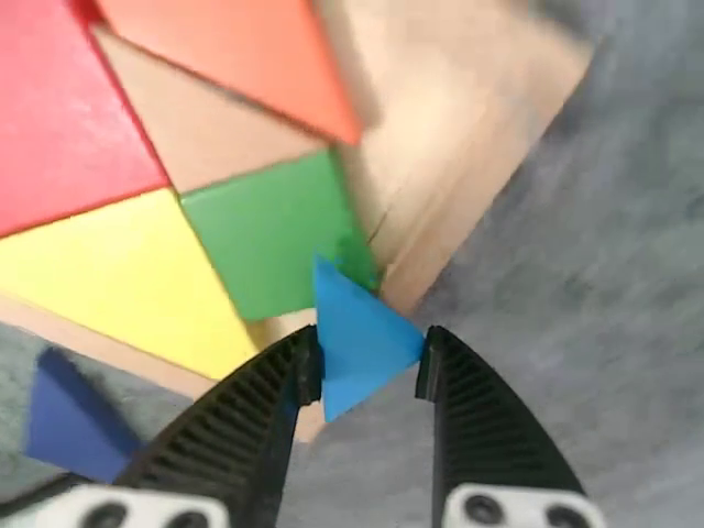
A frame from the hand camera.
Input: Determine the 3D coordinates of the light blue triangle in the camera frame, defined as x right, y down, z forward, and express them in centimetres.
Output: (-0.2, 1.3, 11.3)
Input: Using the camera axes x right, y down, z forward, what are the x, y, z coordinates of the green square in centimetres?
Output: (-2.0, -0.7, 11.2)
